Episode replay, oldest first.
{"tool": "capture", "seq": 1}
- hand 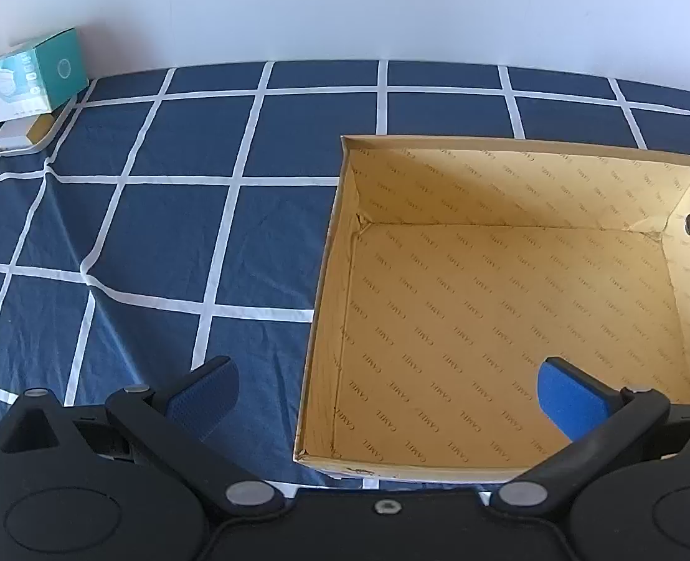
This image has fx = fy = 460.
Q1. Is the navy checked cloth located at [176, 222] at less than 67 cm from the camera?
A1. Yes.

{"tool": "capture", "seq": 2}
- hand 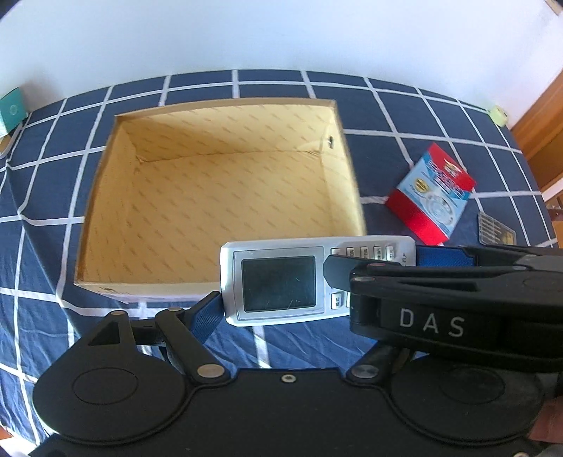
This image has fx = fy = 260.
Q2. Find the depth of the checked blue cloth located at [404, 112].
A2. Roughly 50.5 cm.

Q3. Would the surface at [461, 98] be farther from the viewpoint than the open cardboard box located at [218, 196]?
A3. Yes.

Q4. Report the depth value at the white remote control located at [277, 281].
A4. Roughly 14.0 cm.

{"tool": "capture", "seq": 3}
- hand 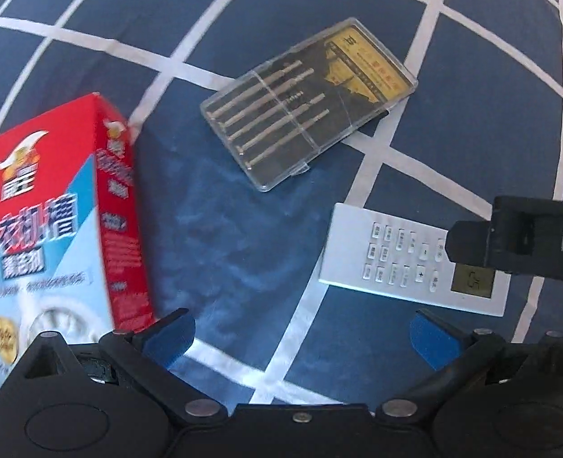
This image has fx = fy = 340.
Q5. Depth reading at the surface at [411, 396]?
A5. Roughly 6.2 cm.

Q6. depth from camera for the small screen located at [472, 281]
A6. Roughly 16.7 cm.

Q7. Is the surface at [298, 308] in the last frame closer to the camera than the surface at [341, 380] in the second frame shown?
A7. No.

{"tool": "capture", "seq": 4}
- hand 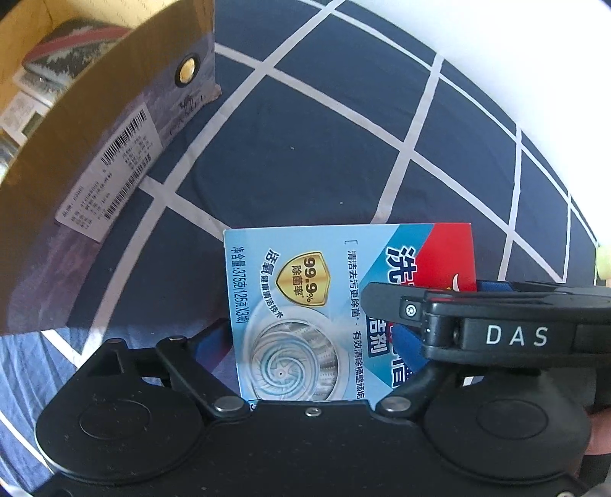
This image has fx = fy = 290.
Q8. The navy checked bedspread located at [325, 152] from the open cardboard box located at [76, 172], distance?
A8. Roughly 18.1 cm.

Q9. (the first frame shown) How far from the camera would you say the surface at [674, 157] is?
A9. Roughly 30.2 cm.

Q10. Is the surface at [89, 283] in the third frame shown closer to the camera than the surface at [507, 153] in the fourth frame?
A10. Yes.

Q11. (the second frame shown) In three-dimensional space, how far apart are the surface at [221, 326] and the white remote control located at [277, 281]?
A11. Roughly 20.7 cm.

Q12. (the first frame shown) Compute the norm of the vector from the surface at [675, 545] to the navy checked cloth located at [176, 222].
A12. Roughly 48.3 cm.

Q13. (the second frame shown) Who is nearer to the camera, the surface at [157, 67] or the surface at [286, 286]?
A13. The surface at [286, 286].

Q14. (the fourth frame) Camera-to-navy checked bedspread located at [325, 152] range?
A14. Roughly 22.2 cm.

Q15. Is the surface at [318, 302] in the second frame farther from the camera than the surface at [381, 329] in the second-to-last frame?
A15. No.

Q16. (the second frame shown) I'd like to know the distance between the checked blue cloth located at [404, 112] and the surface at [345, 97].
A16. Roughly 14.3 cm.

